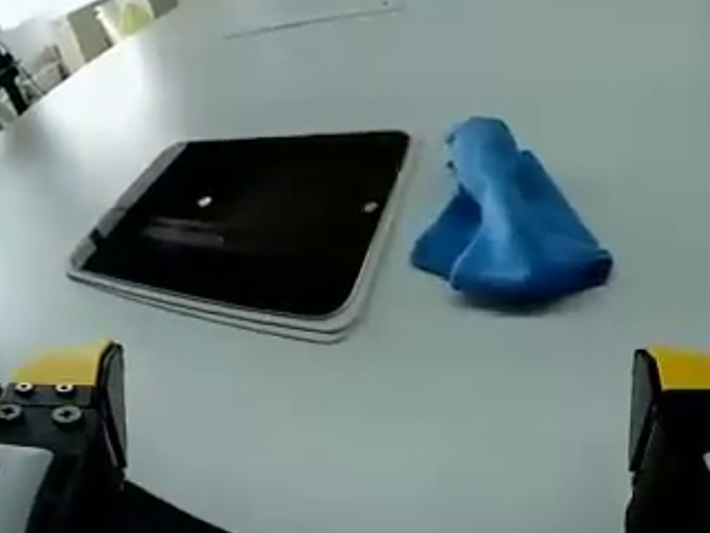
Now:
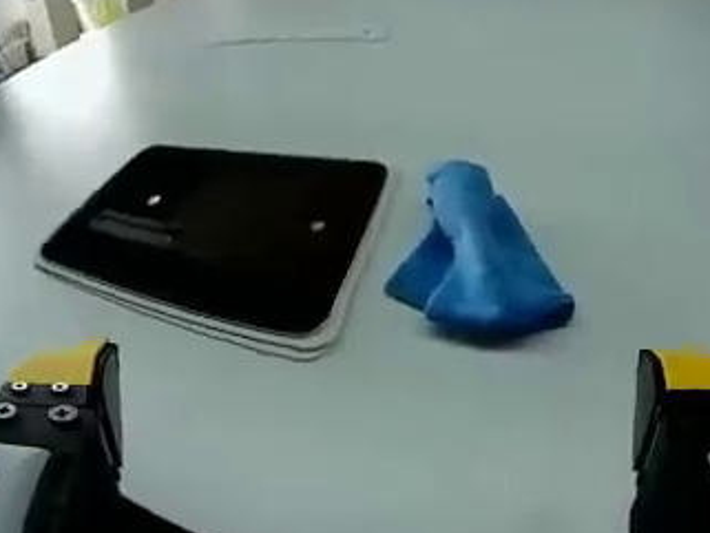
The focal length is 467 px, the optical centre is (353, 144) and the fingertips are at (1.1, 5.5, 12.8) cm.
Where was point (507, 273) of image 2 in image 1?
[536, 232]
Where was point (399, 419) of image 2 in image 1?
[427, 397]
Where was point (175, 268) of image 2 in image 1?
[201, 262]
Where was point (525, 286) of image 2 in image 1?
[557, 244]
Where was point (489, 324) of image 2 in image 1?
[519, 287]
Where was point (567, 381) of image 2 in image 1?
[603, 343]
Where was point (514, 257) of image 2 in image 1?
[544, 215]
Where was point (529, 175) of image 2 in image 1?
[556, 128]
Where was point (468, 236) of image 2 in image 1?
[492, 196]
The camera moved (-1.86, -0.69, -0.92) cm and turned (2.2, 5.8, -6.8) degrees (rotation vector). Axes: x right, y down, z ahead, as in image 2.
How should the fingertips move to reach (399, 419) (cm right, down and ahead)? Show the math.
Same point in image 1: (427, 397)
Lens distortion: large, but it mostly cancels out here
With the camera's turn undone = (427, 397) rotated by (-2.2, -5.8, 6.8) degrees = (348, 423)
Parallax in x = 348 - 399 = -51 px
Pixels from centre = 348 - 353 = -5 px
Depth = (focal length * move right - pixels from centre * move ahead) / parallax = (467 * (-1.86) - (-5) * (-0.92)) / (-51) = (-868.62 - 4.6) / (-51) = -873.22 / (-51) = 17.1 cm
Right of the camera ~ 1.9 cm
Down from the camera ~ 11.6 cm
From the fingertips = (right, down, depth) - fingertips = (1.9, 11.6, 17.1) - (1.1, 5.5, 12.8) = (0.8, 6.1, 4.3) cm
Between the fingers? no
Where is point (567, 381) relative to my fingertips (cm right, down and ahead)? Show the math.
Same point in image 1: (603, 343)
Lens distortion: large, but it mostly cancels out here
With the camera's turn undone = (603, 343) rotated by (-2.2, -5.8, 6.8) degrees = (524, 380)
Parallax in x = 524 - 567 = -43 px
Pixels from centre = 524 - 353 = 171 px
Depth = (focal length * move right - pixels from centre * move ahead) / parallax = (467 * (-1.86) - 171 * (-0.92)) / (-43) = (-868.62 - (-157.32)) / (-43) = -711.3 / (-43) = 16.5 cm
Right of the camera ~ 9.1 cm
Down from the camera ~ 10.1 cm
From the fingertips = (right, down, depth) - fingertips = (9.1, 10.1, 16.5) - (1.1, 5.5, 12.8) = (8.0, 4.6, 3.7) cm
Between the fingers? no
